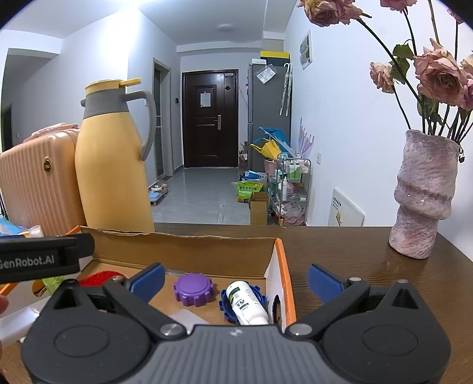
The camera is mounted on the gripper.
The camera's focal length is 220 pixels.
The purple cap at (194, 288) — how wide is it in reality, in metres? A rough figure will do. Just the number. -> 0.05
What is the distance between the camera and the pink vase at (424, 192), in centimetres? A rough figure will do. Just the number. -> 28
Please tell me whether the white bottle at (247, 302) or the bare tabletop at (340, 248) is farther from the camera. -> bare tabletop
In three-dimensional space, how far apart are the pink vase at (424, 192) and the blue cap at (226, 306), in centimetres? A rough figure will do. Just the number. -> 37
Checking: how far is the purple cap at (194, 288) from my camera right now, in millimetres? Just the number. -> 263
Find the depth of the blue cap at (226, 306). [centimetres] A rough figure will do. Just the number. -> 23
